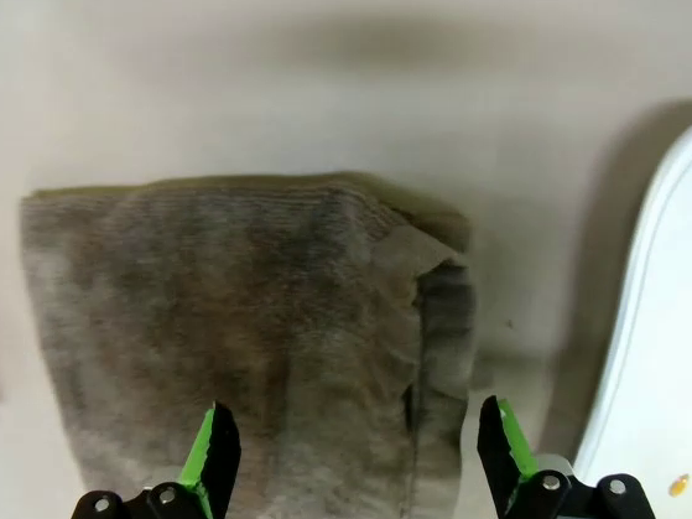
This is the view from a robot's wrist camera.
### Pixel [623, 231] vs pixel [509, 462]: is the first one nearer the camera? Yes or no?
no

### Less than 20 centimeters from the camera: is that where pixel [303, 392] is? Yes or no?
yes

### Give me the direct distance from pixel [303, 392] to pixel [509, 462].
Approximately 7.5 centimeters.

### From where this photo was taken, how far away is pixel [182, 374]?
Somewhere near 15.3 centimeters.

